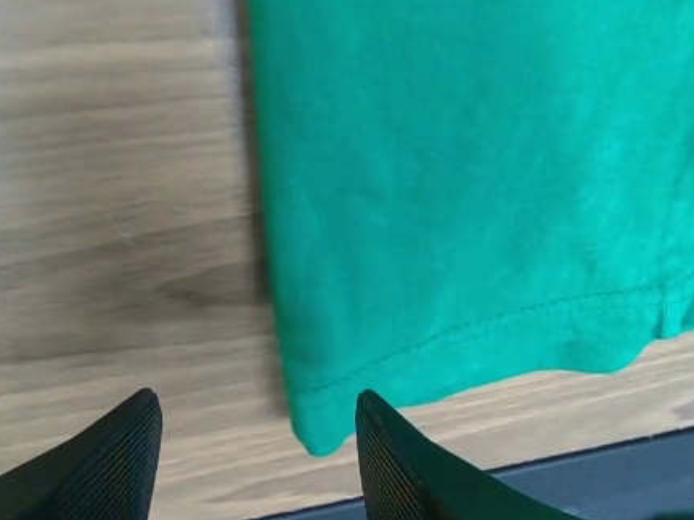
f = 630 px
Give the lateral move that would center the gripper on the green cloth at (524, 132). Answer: Right 2.4 in
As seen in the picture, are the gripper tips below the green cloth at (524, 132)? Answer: Yes
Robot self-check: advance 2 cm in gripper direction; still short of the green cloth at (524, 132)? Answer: Yes
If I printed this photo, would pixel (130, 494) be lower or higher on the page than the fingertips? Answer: Lower
